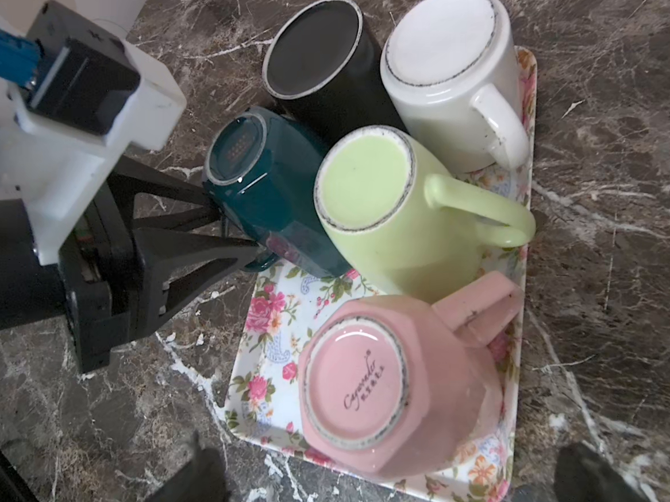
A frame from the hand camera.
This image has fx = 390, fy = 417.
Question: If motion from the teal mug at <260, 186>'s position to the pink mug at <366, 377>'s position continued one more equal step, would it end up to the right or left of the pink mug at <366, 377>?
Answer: right

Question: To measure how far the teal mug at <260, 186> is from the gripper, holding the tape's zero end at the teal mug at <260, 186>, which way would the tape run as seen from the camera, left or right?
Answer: right

